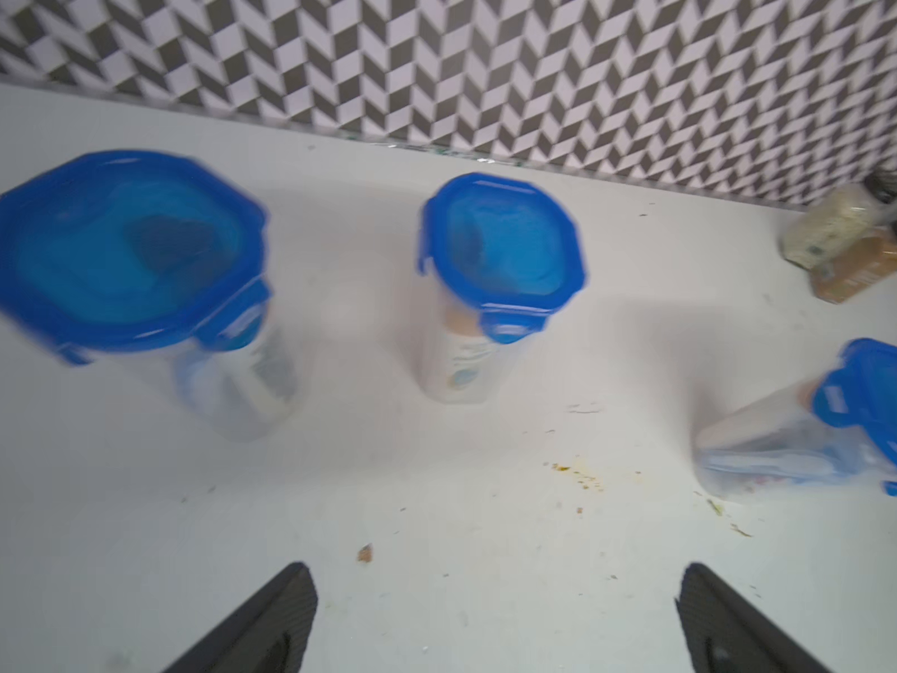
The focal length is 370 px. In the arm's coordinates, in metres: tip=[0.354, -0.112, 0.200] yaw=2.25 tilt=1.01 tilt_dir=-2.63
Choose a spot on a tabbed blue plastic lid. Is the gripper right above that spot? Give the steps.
Tabbed blue plastic lid: at (119, 250)
Spot straight below the gripper: (409, 583)
Gap right in the picture ≈ -0.135 m
Gap up in the picture ≈ 0.104 m
Picture right, in the arm's axes = (cos(yaw), sin(yaw)) = (cos(2.25), sin(2.25)) = (-0.628, 0.778)
Picture up, in the arm's axes = (-sin(yaw), cos(yaw)) = (-0.778, -0.628)
Move = gap right · picture right + gap up · picture up = -0.135 · (-0.628, 0.778) + 0.104 · (-0.778, -0.628) = (0.004, -0.170) m
Target = tip + move = (0.354, -0.112) + (0.004, -0.170) = (0.358, -0.282) m
Length of the move = √(0.004² + (-0.170)²) = 0.170 m
Lined up (within 0.02 m)? 0.170 ≥ 0.02, so no
